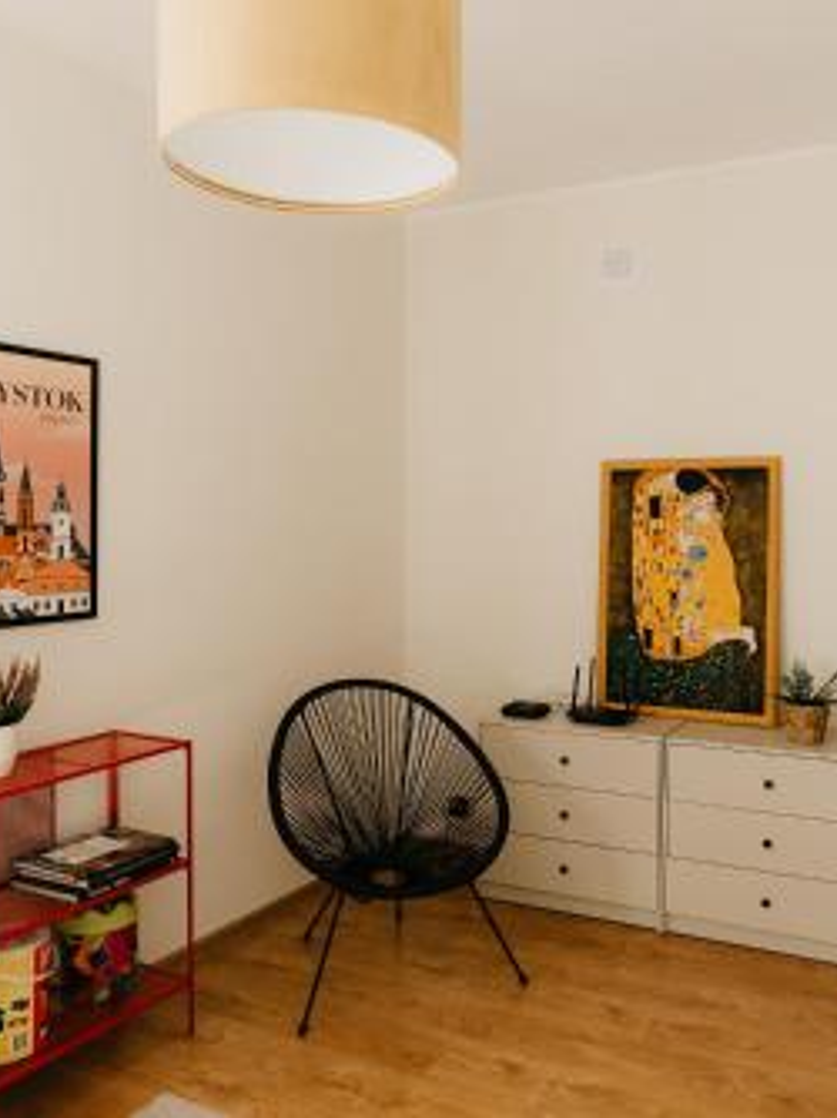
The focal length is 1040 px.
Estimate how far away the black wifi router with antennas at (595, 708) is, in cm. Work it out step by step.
Edges: (565, 713), (638, 713)
Actual span ≈ 26.1 cm
Apparent span = 638 - 565 = 73 px
Depth = focal length × actual span / apparent span = 1040 × 26.1 / 73 = 371.8 cm
